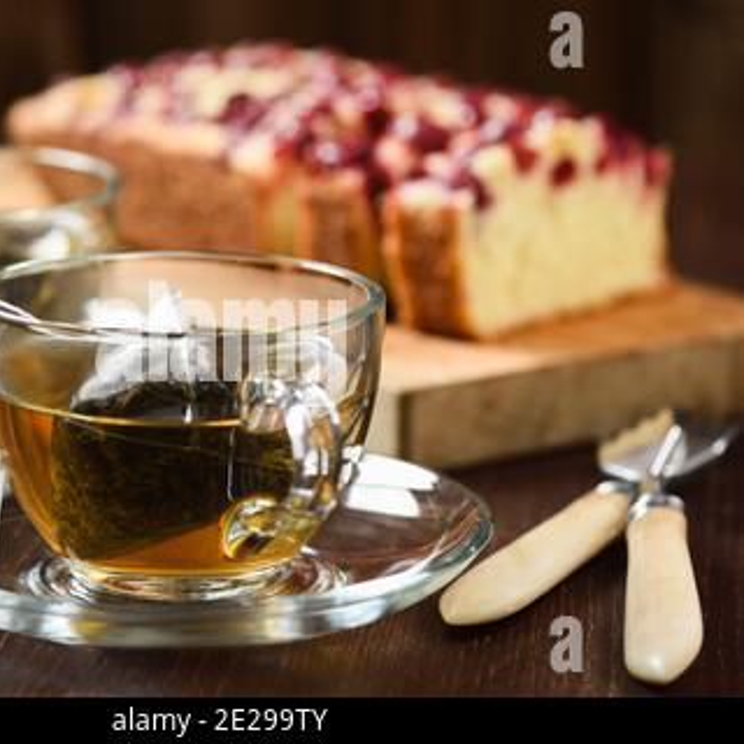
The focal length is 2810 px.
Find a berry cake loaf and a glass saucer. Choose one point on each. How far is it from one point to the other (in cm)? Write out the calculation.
Berry cake loaf: pixel (375, 180), depth ≈ 88.6 cm
Glass saucer: pixel (310, 601), depth ≈ 60.0 cm
Offset across the image ≈ 11.3 cm
Depth offset = 88.6 - 60.0 = 28.6 cm
Total distance = sqrt(offset across the image^2 + depth offset^2) = sqrt(11.3^2 + 28.6^2) = 30.8 cm
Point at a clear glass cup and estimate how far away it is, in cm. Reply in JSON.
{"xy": [177, 408], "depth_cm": 61.6}
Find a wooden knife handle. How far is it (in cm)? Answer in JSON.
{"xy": [538, 559], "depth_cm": 65.6}
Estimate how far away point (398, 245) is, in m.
0.869
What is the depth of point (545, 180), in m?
0.872
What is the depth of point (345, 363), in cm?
62.7
